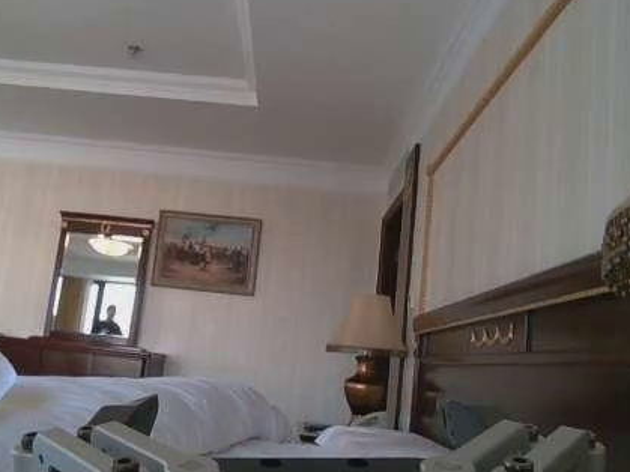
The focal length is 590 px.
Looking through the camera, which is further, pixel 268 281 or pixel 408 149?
pixel 268 281

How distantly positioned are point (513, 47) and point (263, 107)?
196.8 centimetres

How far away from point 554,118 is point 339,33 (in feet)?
4.928

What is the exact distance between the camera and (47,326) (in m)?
4.225

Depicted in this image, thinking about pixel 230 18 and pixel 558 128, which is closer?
pixel 558 128

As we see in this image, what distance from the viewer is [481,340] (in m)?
1.840

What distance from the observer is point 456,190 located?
258.1 centimetres

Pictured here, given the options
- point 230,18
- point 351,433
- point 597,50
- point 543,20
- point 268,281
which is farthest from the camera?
point 268,281

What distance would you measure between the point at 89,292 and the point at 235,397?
8.827ft

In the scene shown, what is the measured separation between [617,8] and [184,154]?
3664 millimetres

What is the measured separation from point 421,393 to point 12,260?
3.366 meters

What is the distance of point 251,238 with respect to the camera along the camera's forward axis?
4.505 meters

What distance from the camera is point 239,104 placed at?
3724mm

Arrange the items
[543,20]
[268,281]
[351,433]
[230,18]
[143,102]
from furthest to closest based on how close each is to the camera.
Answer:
[268,281] > [143,102] > [230,18] > [351,433] > [543,20]

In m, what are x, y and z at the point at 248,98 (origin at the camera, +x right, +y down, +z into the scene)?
(-0.417, -0.853, 3.707)

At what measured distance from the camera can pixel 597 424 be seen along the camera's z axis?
113.9 cm

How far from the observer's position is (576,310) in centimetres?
129.2

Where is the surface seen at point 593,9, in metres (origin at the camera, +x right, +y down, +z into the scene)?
(0.664, -0.541, 1.492)

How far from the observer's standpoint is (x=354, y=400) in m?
3.038

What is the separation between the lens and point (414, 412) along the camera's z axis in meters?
2.579

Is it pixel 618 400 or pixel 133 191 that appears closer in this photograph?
pixel 618 400

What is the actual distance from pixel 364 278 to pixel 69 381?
315.8 centimetres

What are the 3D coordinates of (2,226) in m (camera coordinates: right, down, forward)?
(-2.436, -0.078, 4.423)
